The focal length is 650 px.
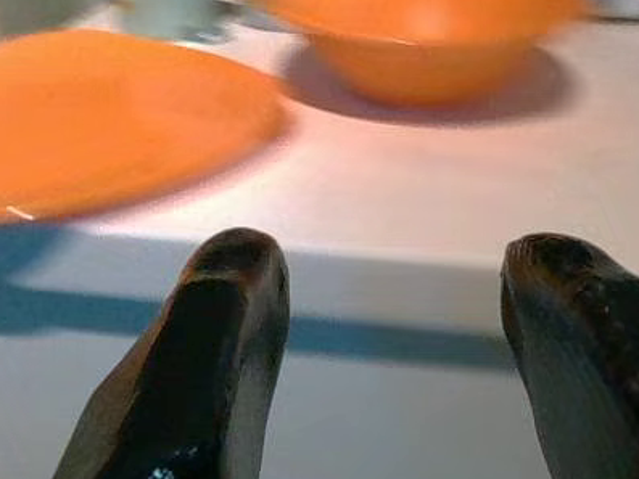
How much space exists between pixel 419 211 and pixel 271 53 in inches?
8.87

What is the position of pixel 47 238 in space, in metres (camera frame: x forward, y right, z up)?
(0.274, -0.112, 0.001)

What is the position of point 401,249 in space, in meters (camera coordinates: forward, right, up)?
(0.251, 0.032, -0.004)

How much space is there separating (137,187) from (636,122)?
26.0cm

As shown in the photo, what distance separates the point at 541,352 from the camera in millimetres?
87

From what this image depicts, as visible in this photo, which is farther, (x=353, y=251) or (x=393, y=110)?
(x=393, y=110)

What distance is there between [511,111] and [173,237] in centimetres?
20.3

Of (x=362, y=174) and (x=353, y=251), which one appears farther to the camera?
(x=362, y=174)

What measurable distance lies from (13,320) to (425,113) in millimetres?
234

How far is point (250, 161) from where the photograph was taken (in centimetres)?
31.4

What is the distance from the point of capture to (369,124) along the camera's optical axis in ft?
1.134

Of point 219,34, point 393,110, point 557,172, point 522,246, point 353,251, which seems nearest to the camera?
point 522,246

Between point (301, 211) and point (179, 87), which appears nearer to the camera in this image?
point (301, 211)

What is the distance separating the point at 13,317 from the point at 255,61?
0.221 m

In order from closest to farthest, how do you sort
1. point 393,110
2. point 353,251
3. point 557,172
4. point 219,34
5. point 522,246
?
point 522,246 < point 353,251 < point 557,172 < point 393,110 < point 219,34

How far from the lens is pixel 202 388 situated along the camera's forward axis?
6.4cm

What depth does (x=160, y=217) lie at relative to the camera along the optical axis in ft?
0.904

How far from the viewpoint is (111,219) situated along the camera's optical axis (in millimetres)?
275

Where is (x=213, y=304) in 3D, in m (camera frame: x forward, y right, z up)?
(0.075, -0.012, -0.007)

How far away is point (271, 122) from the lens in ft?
1.074

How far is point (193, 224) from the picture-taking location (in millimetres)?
270

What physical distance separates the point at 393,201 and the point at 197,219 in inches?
3.29

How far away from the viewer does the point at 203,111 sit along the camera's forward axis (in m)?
0.335
